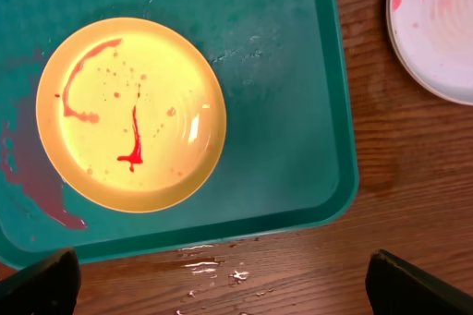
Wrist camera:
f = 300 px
the pale plate near (465,41) side-to-side offset	right 216mm
distance from camera to the pale plate near (465,41)	266mm
